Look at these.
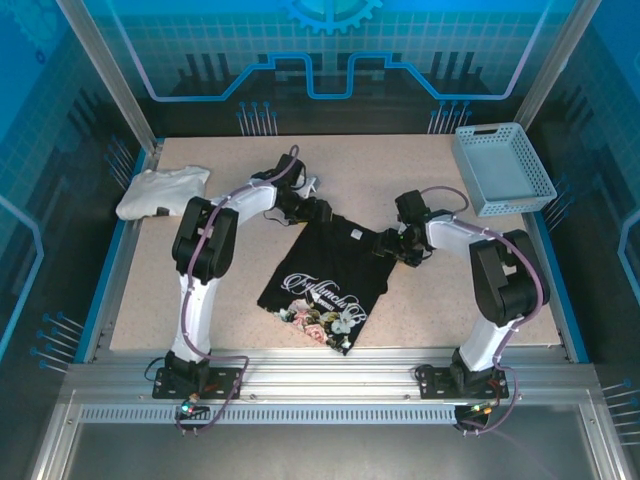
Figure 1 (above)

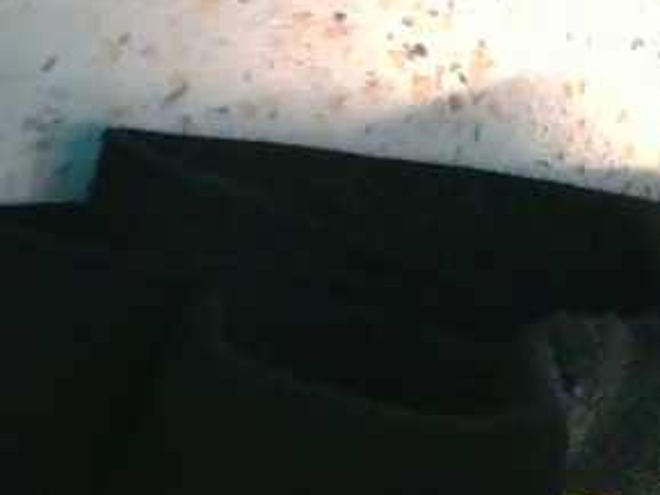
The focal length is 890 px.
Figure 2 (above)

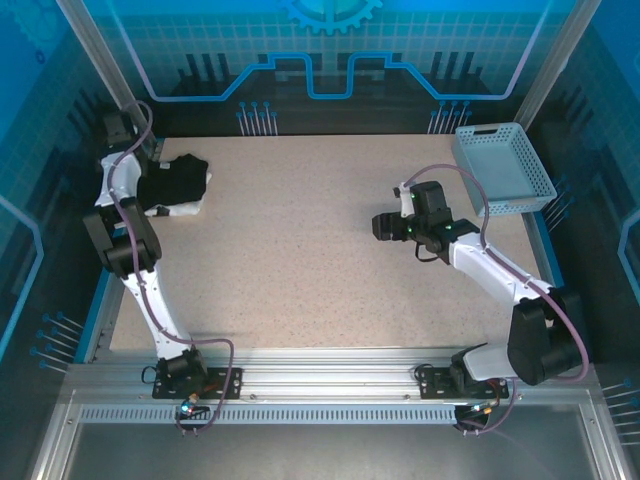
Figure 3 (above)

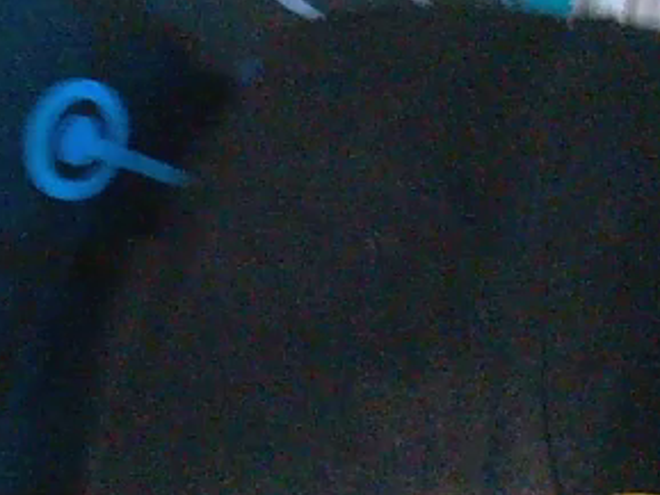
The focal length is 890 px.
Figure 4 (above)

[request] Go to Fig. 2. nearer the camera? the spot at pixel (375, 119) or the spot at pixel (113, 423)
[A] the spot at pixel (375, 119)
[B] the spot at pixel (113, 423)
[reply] B
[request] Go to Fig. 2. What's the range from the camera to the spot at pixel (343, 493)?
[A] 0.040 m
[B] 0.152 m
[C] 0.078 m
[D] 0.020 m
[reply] C
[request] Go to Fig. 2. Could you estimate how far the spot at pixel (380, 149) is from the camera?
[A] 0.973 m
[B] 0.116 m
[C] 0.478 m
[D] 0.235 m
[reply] B
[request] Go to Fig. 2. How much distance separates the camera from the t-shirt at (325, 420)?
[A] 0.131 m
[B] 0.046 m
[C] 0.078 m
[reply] C
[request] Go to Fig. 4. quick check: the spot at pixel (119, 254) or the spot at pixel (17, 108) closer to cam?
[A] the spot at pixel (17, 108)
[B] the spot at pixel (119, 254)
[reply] A
